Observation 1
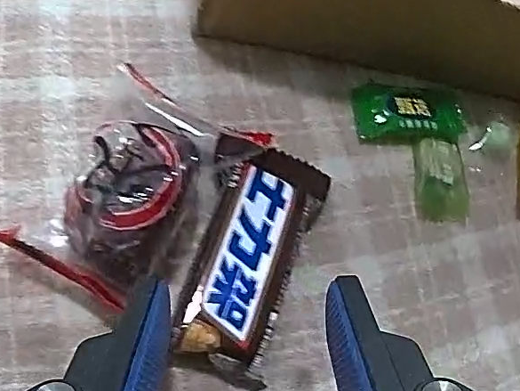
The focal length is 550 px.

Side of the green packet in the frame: right.
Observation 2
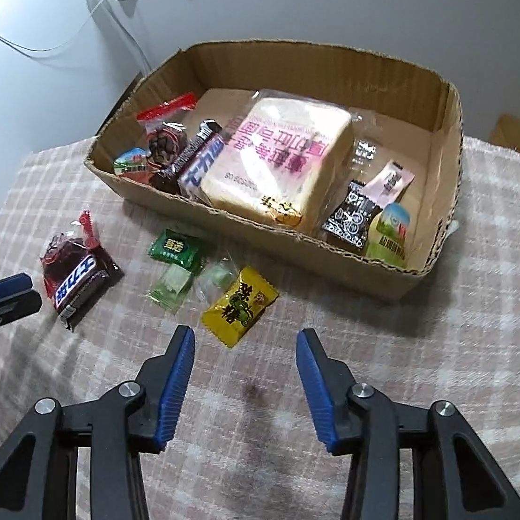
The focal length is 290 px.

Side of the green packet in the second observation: left.
